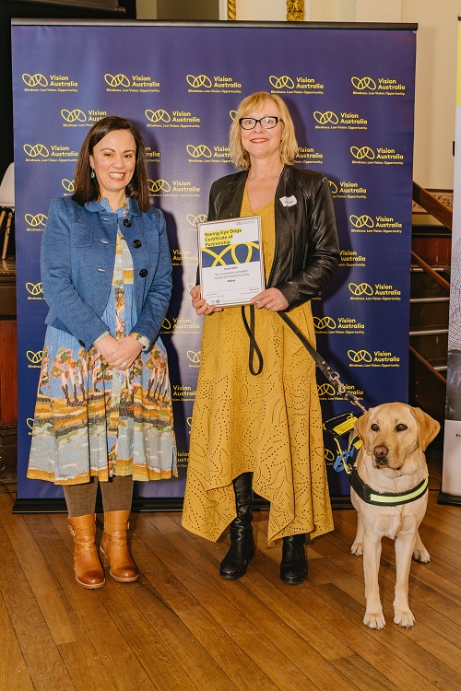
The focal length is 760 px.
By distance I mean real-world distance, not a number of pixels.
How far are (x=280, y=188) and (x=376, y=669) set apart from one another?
1.67 meters

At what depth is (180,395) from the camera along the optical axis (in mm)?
3836

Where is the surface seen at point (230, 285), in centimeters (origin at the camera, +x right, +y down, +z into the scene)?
(0, -22, 278)

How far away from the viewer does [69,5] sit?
6.30 m

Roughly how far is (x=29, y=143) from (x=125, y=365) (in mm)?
1442

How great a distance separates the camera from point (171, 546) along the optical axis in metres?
3.36

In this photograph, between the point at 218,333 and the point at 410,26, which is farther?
the point at 410,26

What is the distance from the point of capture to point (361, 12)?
4957 mm

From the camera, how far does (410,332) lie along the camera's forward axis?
5.38 meters

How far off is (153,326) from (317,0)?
3198 mm

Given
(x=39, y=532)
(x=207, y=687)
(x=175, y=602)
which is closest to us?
(x=207, y=687)

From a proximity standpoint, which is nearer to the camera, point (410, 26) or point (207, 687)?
point (207, 687)

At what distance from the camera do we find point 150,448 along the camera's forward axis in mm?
2996

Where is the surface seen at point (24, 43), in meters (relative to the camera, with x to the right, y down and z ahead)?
(-0.97, -1.43, 3.59)

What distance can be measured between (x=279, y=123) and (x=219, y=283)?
2.05ft

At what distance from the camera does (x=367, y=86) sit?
371 cm

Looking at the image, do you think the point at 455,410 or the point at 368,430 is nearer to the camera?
the point at 368,430

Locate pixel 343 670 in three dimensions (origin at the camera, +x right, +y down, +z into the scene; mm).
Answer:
(349, 1004, 2342)

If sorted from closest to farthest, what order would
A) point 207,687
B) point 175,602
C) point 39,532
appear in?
1. point 207,687
2. point 175,602
3. point 39,532

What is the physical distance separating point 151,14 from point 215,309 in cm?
507

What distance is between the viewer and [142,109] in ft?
12.0

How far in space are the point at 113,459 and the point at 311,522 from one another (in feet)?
2.63

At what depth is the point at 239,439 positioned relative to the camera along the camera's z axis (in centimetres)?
294
